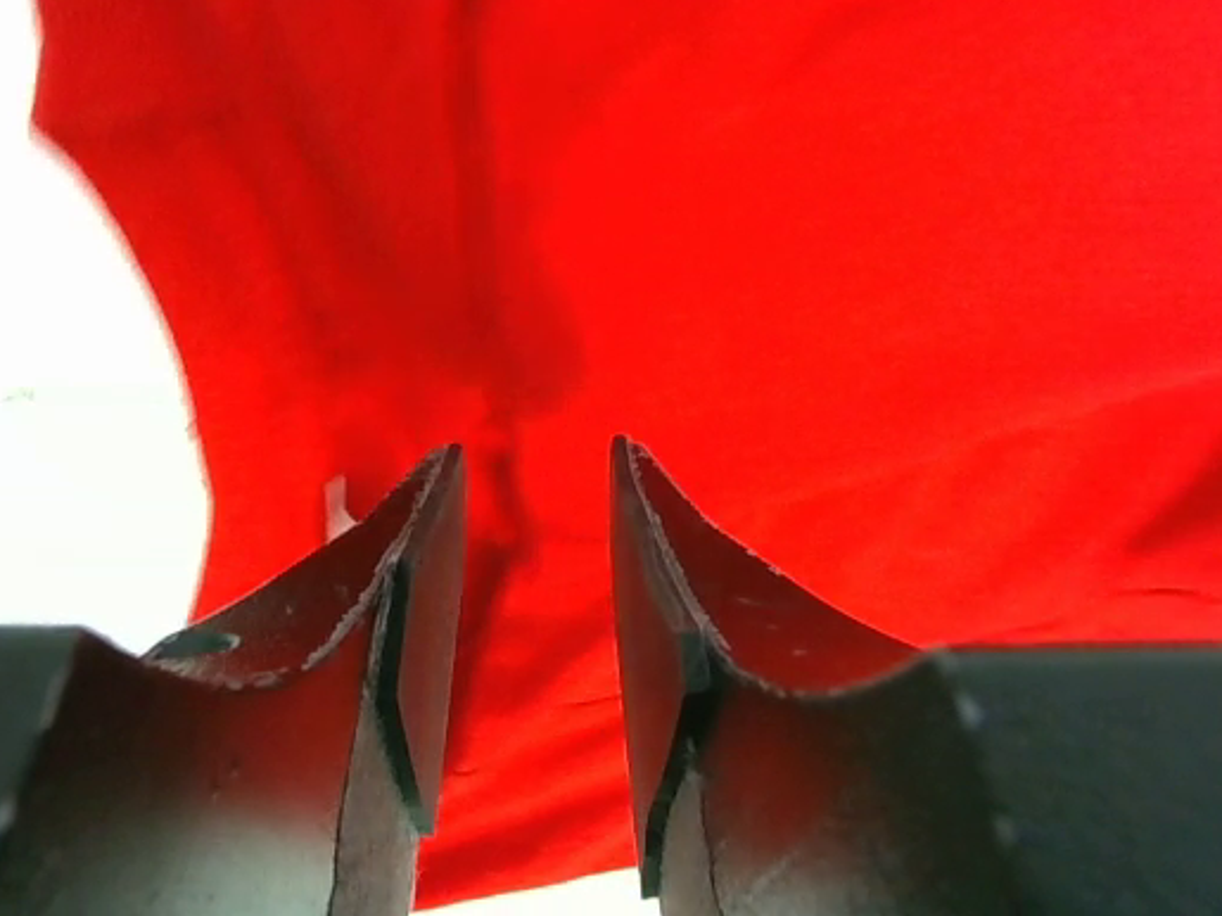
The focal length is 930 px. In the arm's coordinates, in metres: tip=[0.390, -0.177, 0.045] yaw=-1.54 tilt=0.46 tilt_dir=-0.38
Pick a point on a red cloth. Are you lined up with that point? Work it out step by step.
Red cloth: pixel (817, 136)
Where the gripper would land: (509, 401)
Error right in the image: about 0.054 m
Error up in the image: about 0.046 m
Image right, in the arm's axes = (cos(yaw), sin(yaw)) = (cos(-1.54), sin(-1.54)) = (0.031, -1.000)
Image up, in the arm's axes = (-sin(yaw), cos(yaw)) = (1.000, 0.031)
Move = error right * image right + error up * image up = 0.054 * (0.031, -1.000) + 0.046 * (1.000, 0.031) = (0.048, -0.053) m
Goal = tip + move = (0.390, -0.177) + (0.048, -0.053) = (0.438, -0.230) m
Distance to move = sqrt(0.048^2 + (-0.053)^2) = 0.072 m
Lined up (within 0.02 m)? 0.072 >= 0.02, so no
